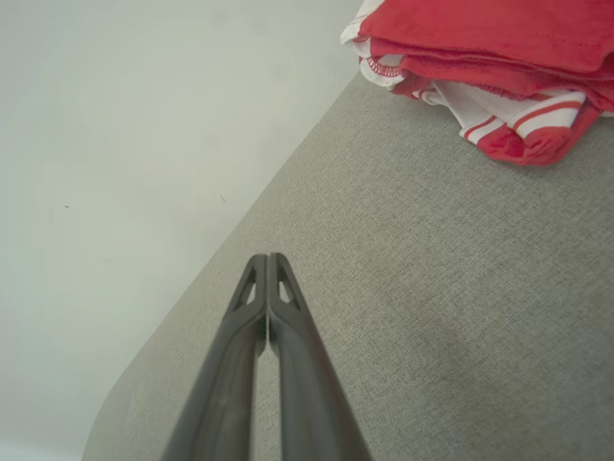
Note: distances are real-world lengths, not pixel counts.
Q: Based on this photo, what's the distance between point (361, 339) and point (2, 302)? Roughly is fine.
A: Measured point to point, point (361, 339) and point (2, 302) are 34 inches apart.
Q: Given point (396, 210) and point (484, 401), return the one farther from the camera.
A: Ranking point (396, 210) and point (484, 401) by depth, the farther comes out as point (396, 210).
Q: I'm wondering how far point (392, 440) is from point (373, 264). Roughly is fine.
A: The distance from point (373, 264) to point (392, 440) is 4 inches.
Q: What's the camera depth reading for point (2, 302)? Roughly is fine.
A: In this image, the depth of point (2, 302) is roughly 25 inches.
Q: Tell me how far into the scene point (361, 339) sits, measured from the camera. Roughly is fine.
A: From the viewpoint of this photo, point (361, 339) is 8 inches away.
Q: Is point (165, 251) nearer to the point the photo was taken from than point (373, 264)? Yes or no?
A: no
Q: I'd like the distance from the camera to point (392, 440). Roughly is fine.
A: From the lens, point (392, 440) is about 6 inches away.
Q: Give me the direct distance from point (396, 210) to point (484, 401). Roughly is fine.
A: The 3D distance between point (396, 210) and point (484, 401) comes to 5 inches.
